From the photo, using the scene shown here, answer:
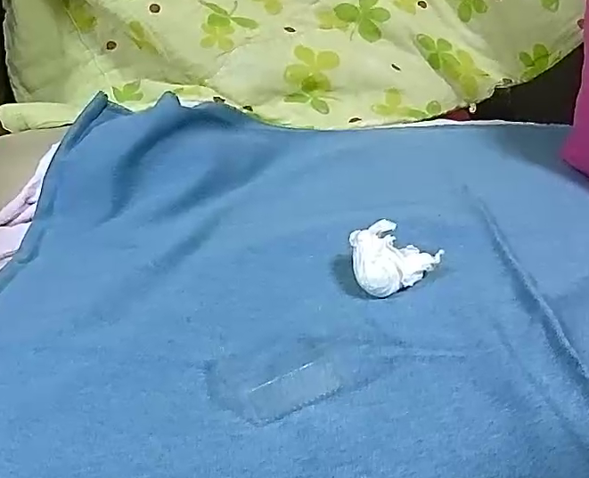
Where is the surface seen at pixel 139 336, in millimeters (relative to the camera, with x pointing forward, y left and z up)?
(418, 123, -77)

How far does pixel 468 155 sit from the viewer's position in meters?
0.703

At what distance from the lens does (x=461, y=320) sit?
1.296 feet

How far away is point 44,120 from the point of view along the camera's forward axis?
829 mm

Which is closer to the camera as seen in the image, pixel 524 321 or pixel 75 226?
pixel 524 321

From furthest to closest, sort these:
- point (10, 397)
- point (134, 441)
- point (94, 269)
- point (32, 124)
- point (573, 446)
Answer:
point (32, 124), point (94, 269), point (10, 397), point (134, 441), point (573, 446)

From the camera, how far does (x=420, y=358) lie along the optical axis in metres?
0.367

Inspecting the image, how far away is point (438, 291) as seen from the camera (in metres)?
0.431

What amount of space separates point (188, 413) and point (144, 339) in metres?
0.094

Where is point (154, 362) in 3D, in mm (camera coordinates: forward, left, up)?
(389, 104, -91)

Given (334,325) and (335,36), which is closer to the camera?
(334,325)

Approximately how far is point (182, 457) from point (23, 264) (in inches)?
14.26

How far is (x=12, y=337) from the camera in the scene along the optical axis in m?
0.434

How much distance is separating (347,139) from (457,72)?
32.1 centimetres

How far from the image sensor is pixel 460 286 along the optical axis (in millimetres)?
435

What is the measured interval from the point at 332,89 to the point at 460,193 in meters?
0.411

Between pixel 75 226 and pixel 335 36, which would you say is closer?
pixel 75 226

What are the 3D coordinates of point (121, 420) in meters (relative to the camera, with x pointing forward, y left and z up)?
(0.340, 0.116, -0.121)

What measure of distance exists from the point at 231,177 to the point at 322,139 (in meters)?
0.169

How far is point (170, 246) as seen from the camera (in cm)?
53.1

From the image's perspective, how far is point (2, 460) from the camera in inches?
12.30

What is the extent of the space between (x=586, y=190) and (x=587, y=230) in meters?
0.122

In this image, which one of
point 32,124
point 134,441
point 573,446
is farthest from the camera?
point 32,124
